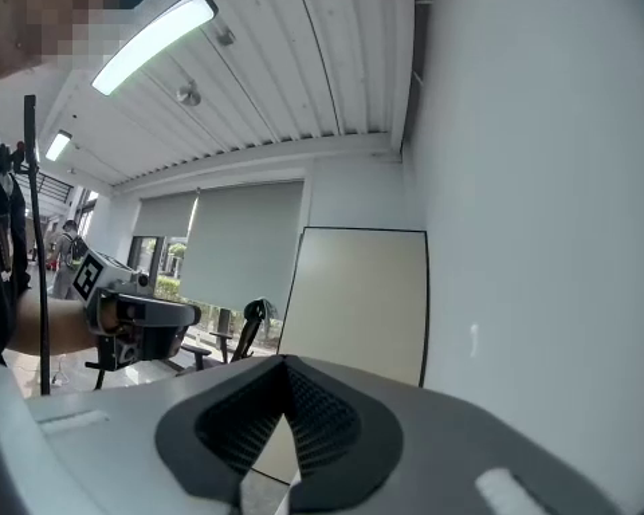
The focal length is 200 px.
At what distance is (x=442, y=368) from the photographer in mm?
851

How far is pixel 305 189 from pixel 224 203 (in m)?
1.189

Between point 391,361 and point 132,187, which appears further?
point 132,187

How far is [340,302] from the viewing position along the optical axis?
1274 millimetres

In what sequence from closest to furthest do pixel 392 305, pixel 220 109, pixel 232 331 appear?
pixel 392 305 < pixel 220 109 < pixel 232 331

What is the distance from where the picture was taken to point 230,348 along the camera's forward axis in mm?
2131

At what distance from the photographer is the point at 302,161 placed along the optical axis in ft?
6.906

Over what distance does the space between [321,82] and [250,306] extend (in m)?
1.897

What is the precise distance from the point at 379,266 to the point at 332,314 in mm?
434

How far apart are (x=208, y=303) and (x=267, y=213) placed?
1336 mm

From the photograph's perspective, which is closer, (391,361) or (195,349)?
(391,361)

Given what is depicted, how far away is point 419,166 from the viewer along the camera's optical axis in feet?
5.000

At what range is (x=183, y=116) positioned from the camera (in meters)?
1.541

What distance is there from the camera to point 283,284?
6.764 feet

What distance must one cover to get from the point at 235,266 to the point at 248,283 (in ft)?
0.943

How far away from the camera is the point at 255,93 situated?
1409 mm

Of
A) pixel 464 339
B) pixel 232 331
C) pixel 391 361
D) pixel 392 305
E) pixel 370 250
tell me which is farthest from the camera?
pixel 232 331

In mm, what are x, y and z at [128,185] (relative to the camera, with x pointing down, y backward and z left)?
(-1450, -2744, 3753)

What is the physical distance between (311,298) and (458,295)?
834mm

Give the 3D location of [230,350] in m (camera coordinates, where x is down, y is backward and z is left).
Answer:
(1.131, -2.119, 1.070)

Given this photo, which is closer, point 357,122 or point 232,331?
point 357,122

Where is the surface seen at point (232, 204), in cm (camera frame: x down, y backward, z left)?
(-69.8, -240.0, 114.7)

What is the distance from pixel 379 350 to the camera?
3.690 feet
